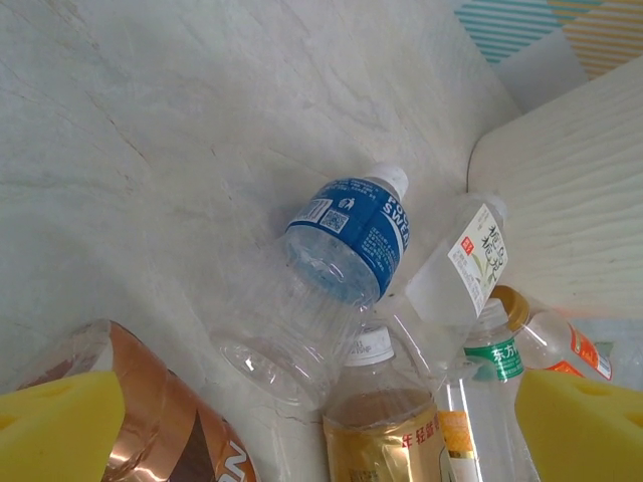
If this image were rotated 180 degrees, on which side of the blue-labelled bottle located at <347, 236> would the copper-labelled bottle located at <152, 416> be, left or right? Answer: Right.
If a grasp were aimed at the exact centre of this view, on which side of the copper-labelled bottle located at <152, 416> would the gripper close, right or left? Answer: Right.
If someone said the blue-labelled bottle located at <347, 236> is nearer the camera than the copper-labelled bottle located at <152, 416>, would they be wrong or right? Answer: Wrong.
